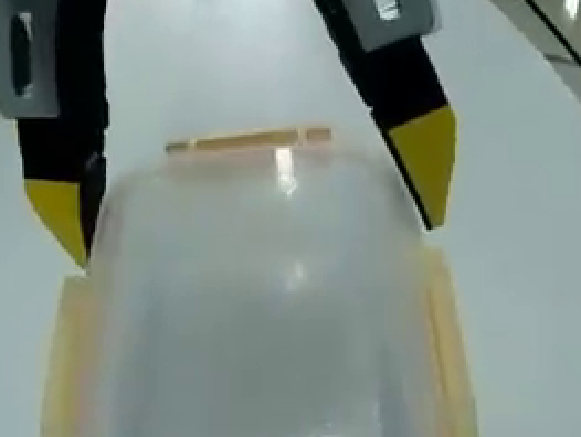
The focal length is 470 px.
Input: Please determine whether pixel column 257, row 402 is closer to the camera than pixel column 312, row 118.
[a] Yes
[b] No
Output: [a]
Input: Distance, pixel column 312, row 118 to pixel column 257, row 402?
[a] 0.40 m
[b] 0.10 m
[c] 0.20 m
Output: [c]
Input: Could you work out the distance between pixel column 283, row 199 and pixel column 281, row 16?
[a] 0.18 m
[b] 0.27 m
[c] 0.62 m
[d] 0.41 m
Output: [b]
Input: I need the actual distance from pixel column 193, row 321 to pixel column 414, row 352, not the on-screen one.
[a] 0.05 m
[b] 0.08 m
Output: [b]
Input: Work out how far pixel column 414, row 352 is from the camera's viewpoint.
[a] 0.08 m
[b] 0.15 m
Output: [b]
